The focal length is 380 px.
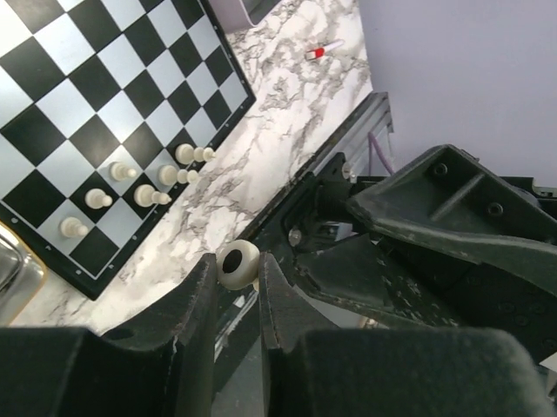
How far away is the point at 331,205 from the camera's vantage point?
1.871ft

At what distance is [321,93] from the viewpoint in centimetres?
59.0

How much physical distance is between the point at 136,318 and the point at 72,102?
0.815 feet

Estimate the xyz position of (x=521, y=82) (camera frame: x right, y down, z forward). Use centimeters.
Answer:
(39.9, -20.8, 64.1)

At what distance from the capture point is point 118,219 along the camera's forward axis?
12.29 inches

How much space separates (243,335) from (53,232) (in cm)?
28.8

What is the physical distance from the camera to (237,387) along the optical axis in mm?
487

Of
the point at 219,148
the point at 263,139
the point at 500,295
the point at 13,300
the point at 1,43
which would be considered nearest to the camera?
the point at 500,295

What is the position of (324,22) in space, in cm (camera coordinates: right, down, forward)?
(6.8, -28.2, 57.5)

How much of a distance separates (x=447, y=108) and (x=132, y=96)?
2.012ft

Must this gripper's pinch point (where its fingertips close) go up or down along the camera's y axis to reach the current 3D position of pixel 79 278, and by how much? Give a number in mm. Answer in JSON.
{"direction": "down", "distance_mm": 35}

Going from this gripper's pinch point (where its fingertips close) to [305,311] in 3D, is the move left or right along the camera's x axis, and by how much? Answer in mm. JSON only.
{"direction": "right", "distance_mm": 22}

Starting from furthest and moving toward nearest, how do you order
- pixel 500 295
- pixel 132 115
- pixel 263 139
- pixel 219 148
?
pixel 263 139, pixel 219 148, pixel 132 115, pixel 500 295

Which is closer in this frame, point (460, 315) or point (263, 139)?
point (460, 315)

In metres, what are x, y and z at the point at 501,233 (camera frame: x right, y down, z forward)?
(0.099, 0.011, 0.173)

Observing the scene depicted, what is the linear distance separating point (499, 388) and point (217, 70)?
1.302 feet

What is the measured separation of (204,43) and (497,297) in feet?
1.078

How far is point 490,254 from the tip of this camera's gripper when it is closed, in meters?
0.099

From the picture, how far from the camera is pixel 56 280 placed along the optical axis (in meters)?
0.290

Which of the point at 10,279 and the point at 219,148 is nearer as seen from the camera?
the point at 10,279

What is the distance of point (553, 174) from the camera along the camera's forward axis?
0.708 m

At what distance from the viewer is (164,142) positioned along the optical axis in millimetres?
342

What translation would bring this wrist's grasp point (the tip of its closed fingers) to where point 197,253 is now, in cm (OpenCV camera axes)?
(-7.4, 2.9, 26.3)

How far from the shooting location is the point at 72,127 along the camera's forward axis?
0.273 metres

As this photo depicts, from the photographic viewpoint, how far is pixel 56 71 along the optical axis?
260mm

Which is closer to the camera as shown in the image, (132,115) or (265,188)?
(132,115)
